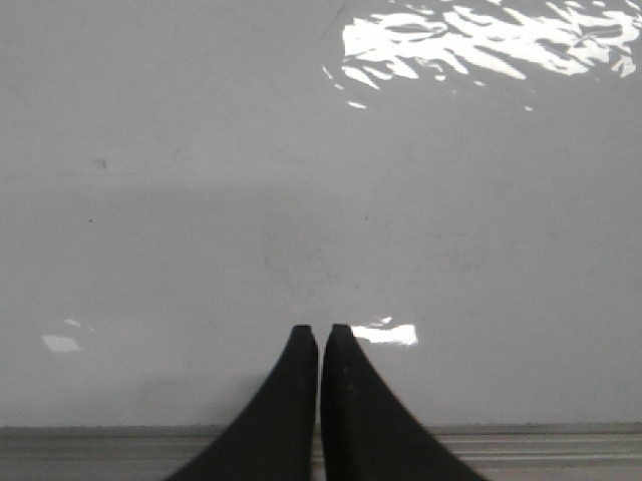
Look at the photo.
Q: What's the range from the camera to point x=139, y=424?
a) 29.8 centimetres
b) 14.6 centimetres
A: b)
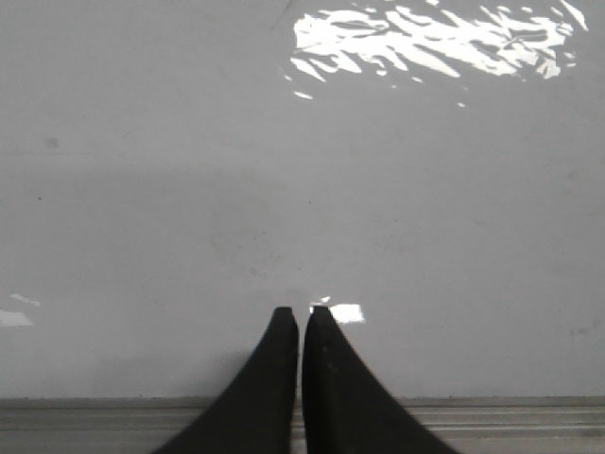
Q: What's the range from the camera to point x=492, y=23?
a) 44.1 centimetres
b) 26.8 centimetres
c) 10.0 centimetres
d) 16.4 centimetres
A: d)
